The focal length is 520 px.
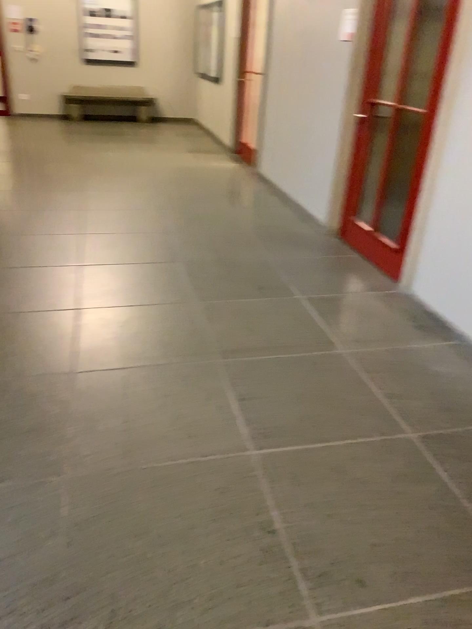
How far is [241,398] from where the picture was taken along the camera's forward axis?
2.36 metres

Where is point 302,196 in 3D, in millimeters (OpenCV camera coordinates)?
(643, -1060, 4965)

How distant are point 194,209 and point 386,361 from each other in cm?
283

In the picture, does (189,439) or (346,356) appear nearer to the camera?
(189,439)

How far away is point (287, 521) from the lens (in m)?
1.75

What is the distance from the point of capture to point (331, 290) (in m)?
3.48

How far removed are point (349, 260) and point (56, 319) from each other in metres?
2.22

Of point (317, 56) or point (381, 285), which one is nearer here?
point (381, 285)

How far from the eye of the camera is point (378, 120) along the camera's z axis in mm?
3949

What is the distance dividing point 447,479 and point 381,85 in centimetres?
296

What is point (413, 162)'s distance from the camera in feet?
11.1

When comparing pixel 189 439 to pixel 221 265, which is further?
pixel 221 265

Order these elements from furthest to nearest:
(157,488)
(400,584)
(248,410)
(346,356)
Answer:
(346,356) > (248,410) > (157,488) > (400,584)

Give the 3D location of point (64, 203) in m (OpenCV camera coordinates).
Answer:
(-1.61, -0.98, 4.90)

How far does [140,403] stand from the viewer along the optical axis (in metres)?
2.28

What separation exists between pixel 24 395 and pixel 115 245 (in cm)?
193

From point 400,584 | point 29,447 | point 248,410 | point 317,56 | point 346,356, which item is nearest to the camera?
point 400,584

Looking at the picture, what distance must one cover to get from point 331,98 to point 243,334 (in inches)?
96.8

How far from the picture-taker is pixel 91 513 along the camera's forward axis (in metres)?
1.73

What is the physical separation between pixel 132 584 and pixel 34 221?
11.8ft

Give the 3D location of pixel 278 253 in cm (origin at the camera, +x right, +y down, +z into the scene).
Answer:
(33, -42, 405)

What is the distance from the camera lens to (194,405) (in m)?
2.29

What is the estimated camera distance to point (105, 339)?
2740 millimetres
